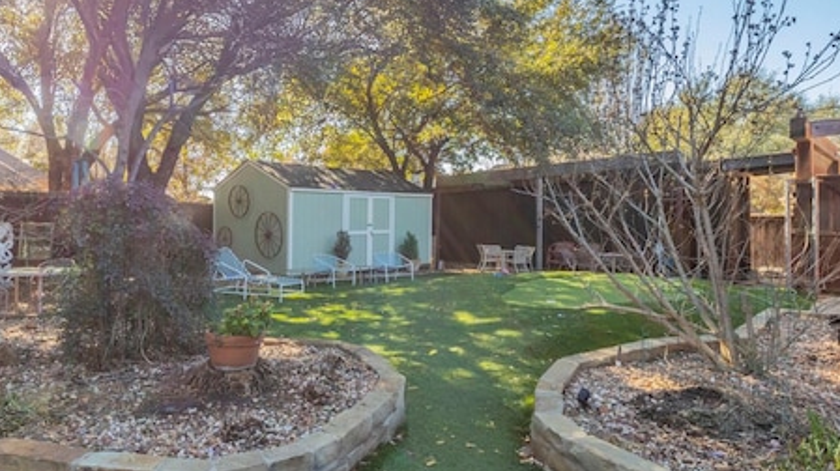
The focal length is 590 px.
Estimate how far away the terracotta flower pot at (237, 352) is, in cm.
358.2
